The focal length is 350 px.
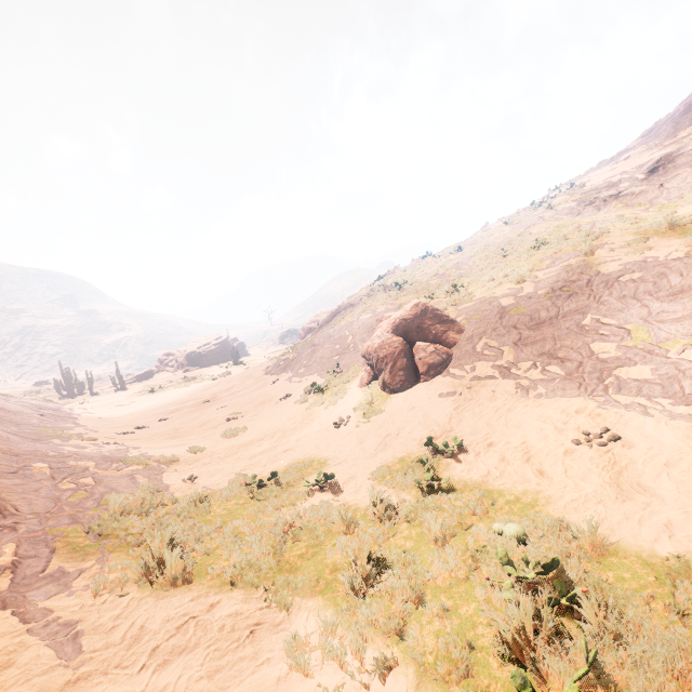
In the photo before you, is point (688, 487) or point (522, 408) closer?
point (688, 487)

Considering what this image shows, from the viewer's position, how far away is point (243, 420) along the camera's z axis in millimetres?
15125

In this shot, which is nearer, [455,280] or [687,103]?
[455,280]

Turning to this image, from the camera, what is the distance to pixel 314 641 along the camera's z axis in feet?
12.6

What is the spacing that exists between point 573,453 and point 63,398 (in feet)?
214

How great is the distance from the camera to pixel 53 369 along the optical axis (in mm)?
74062

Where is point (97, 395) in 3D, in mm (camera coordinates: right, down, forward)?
(-31982, 6341, 44594)

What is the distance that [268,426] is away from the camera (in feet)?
43.6

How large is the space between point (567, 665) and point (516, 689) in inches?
20.7

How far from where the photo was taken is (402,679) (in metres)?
3.31

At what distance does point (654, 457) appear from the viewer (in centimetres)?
571

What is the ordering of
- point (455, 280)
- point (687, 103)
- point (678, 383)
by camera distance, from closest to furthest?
point (678, 383) < point (455, 280) < point (687, 103)

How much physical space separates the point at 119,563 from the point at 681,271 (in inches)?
515

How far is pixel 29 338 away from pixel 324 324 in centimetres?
8609

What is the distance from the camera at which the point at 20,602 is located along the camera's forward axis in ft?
13.4

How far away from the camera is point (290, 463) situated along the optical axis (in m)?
9.26

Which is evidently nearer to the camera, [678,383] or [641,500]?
[641,500]

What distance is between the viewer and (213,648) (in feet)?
12.3

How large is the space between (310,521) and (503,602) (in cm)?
334

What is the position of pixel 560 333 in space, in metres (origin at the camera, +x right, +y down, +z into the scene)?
(5.98, -0.35, 9.63)

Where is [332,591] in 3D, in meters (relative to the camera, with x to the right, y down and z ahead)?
(-0.18, 3.21, 4.52)

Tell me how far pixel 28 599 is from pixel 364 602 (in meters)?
4.05

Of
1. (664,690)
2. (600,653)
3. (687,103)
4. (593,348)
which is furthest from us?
(687,103)
